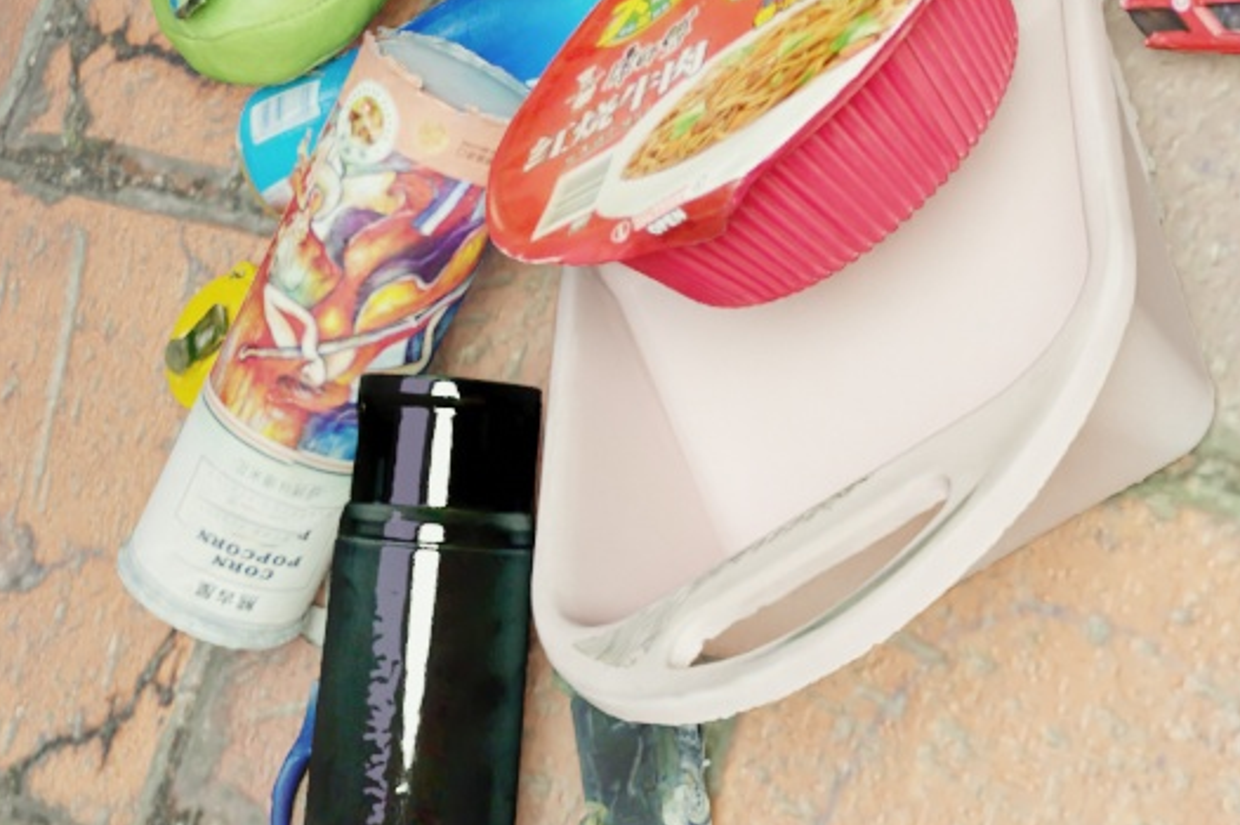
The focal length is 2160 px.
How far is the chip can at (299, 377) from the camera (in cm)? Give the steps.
Edges: (467, 48), (193, 639)
Actual size across the view ≈ 22.6 cm
Size in the image = √((467 - 193)² + (639 - 48)²) = 651 px
Depth = focal length · actual size / size in the image = 2160 · 22.6 / 651 = 75.0 cm
